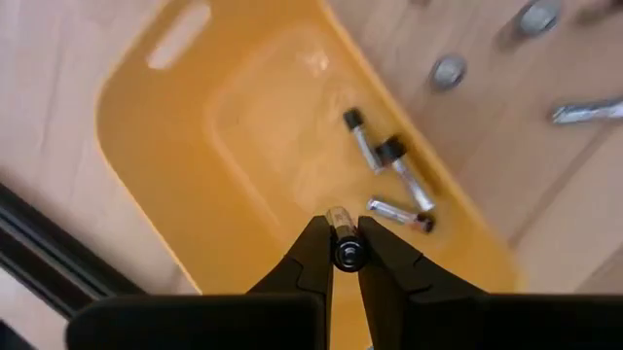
Prompt: Roughly how far is the yellow tray at <156, 166> from point <508, 239> in the actual scene in cm?
Response: Approximately 23.4 cm.

Prompt: Is the single battery at <343, 236> at a shallower depth than point <31, 215>?
Response: Yes.

Prompt: What's the distance to point <328, 56> from the camera position in cm?
Response: Approximately 21.0 cm.

